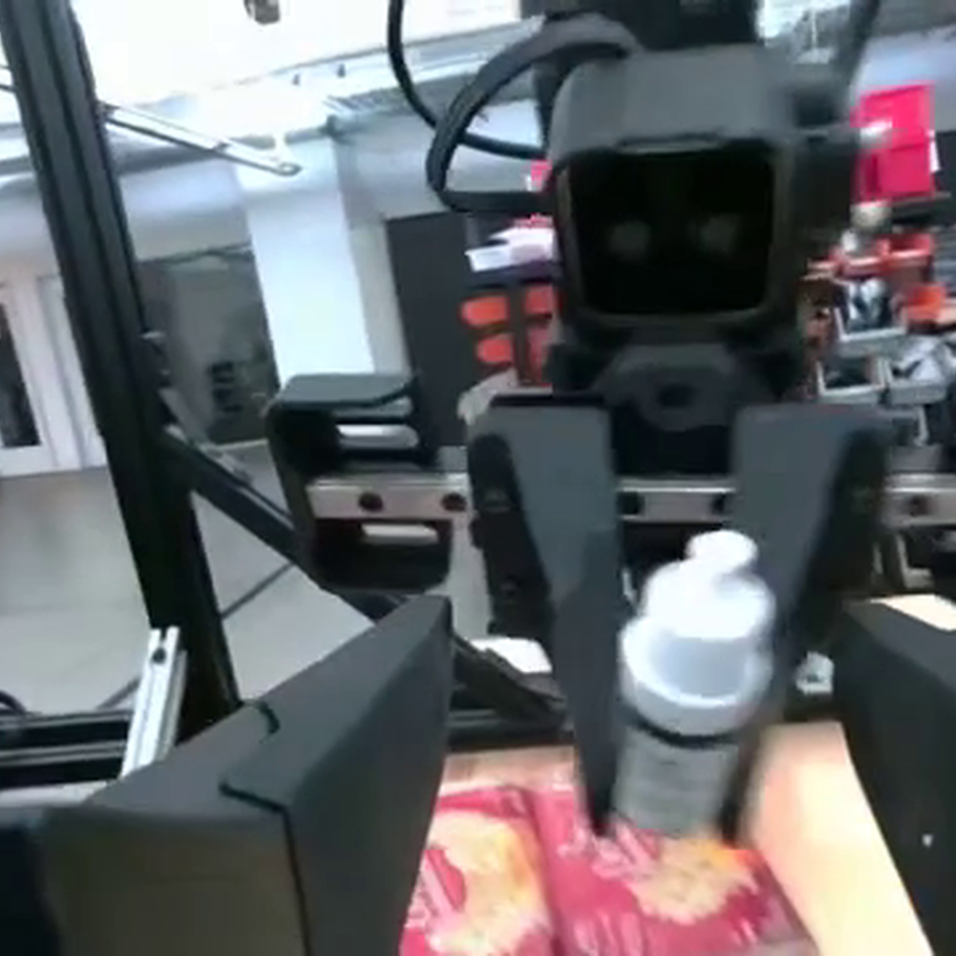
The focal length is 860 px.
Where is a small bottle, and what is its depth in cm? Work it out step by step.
Location: (697, 636)
Edges: (623, 679), (766, 687)
Apparent span = √((766 - 623)² + (687 - 679)²) = 143 px
True span ≈ 1.7 cm
Depth = focal length · true span / apparent span = 860 · 1.7 / 143 = 10.2 cm
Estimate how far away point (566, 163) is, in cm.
17.2
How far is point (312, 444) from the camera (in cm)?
20.3
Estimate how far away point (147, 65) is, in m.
4.074
